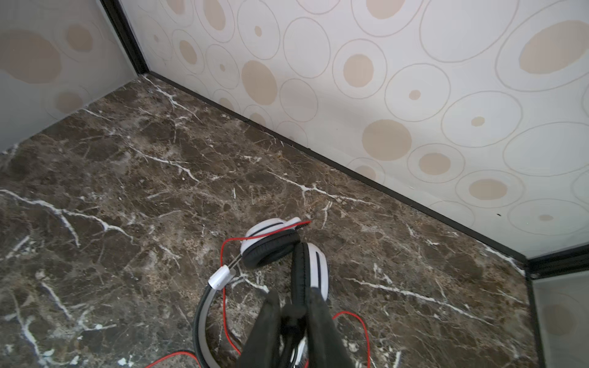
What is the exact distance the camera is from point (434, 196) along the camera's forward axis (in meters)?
0.498

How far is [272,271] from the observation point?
1.255 ft

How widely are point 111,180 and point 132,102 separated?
248mm

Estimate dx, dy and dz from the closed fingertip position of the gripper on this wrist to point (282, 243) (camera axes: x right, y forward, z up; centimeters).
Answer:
(-1.6, 22.4, -3.9)

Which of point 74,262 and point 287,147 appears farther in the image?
point 287,147

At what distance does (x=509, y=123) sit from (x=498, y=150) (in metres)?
0.050

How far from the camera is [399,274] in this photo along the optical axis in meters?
0.407

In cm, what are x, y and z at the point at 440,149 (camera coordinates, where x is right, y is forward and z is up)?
(29.8, 41.9, 6.1)

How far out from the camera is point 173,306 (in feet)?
1.106

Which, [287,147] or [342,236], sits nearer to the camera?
[342,236]

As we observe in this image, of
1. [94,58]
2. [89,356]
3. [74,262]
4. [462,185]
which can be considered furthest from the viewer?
[94,58]

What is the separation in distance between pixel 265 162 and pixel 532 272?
2.158ft

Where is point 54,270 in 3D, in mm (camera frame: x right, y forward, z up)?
(-400, 343, -139)

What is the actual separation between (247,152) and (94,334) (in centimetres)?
39.8

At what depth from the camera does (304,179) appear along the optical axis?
0.500 meters

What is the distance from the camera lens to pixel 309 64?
1.411 ft

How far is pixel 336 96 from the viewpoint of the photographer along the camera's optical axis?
0.451 metres

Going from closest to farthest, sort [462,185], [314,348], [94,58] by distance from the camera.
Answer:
[314,348]
[462,185]
[94,58]

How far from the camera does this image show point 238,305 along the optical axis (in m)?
0.349

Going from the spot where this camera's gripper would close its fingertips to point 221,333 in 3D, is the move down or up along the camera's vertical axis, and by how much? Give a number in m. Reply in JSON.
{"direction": "down", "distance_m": 0.175}

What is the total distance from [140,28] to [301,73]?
19.48 inches

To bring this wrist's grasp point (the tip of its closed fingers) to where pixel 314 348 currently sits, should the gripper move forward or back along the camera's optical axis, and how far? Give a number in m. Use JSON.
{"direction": "back", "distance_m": 0.031}

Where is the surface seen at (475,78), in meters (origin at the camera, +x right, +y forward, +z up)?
(0.279, 0.318, 0.149)

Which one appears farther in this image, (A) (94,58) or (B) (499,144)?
(A) (94,58)

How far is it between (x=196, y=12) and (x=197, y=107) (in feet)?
0.685

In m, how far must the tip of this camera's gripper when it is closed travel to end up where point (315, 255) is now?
0.229

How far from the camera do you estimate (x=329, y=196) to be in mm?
484
